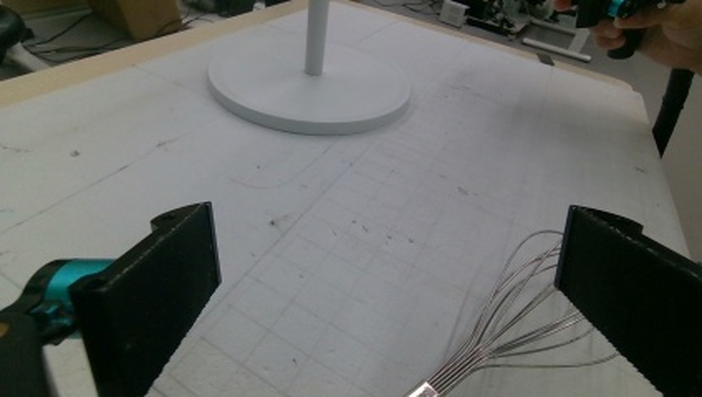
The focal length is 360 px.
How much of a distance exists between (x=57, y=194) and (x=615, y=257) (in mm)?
280

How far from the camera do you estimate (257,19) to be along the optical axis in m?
0.518

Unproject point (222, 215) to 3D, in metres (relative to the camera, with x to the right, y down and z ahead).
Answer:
(-0.081, 0.011, 0.227)

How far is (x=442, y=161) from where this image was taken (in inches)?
12.08

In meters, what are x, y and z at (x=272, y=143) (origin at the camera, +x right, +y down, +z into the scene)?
(-0.064, -0.045, 0.293)

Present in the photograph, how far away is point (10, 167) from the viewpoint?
233 millimetres

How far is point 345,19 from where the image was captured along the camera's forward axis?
574 mm

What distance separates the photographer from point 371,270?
21.2 cm

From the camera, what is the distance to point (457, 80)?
446mm

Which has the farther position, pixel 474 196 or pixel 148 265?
pixel 474 196

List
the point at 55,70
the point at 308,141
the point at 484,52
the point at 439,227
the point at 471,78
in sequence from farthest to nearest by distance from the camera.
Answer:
the point at 484,52, the point at 471,78, the point at 55,70, the point at 308,141, the point at 439,227

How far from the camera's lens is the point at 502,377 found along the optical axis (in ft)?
0.570

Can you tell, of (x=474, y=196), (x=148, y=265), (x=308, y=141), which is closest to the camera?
(x=148, y=265)

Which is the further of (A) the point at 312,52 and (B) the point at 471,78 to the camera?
(B) the point at 471,78

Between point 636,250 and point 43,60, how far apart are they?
2.137 metres

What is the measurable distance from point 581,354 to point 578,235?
14.0 cm

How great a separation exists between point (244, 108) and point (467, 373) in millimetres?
258

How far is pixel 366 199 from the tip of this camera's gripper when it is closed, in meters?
0.144

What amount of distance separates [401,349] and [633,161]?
332 millimetres

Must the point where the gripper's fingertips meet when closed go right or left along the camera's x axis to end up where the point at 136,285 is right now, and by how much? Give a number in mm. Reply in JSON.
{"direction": "left", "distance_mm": 48}

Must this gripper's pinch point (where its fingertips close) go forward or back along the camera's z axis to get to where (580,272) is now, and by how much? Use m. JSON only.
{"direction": "back", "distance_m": 0.026}

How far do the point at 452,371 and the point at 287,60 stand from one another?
1.132 feet

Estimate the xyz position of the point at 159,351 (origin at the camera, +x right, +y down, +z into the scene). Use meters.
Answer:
(-0.037, 0.030, 0.069)

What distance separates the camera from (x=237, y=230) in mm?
220

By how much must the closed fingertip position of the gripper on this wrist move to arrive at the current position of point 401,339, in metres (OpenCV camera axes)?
(0.016, 0.064, 0.068)

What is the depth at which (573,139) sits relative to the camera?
372 mm

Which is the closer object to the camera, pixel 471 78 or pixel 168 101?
pixel 168 101
